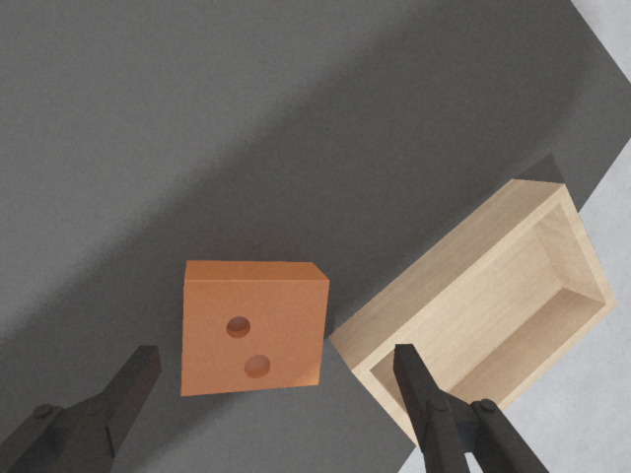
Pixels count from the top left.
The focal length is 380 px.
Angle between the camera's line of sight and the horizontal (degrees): 69
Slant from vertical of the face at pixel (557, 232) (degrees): 0
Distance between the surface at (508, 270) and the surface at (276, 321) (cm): 18.1
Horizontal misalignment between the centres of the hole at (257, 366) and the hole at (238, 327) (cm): 2.6
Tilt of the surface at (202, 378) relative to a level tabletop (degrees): 0
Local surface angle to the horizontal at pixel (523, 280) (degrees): 0
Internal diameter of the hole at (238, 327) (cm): 1.3
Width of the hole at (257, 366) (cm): 1.4
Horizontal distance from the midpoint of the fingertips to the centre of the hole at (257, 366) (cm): 3.5
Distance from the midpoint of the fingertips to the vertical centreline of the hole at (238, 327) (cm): 1.5
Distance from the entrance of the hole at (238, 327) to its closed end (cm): 0.8
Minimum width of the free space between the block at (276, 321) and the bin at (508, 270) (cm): 1.7
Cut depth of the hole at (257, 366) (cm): 0.4
